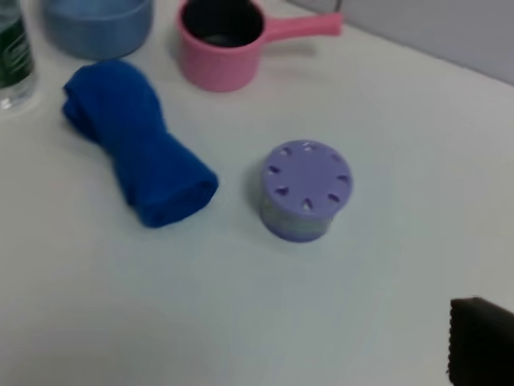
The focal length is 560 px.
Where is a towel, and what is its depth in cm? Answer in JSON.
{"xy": [134, 157], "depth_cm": 42.7}
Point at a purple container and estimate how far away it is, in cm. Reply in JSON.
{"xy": [305, 190], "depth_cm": 42.1}
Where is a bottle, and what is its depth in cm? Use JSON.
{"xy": [7, 56], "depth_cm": 44.6}
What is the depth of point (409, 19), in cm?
60.4
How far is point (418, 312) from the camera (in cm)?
43.4
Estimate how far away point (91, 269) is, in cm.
41.7
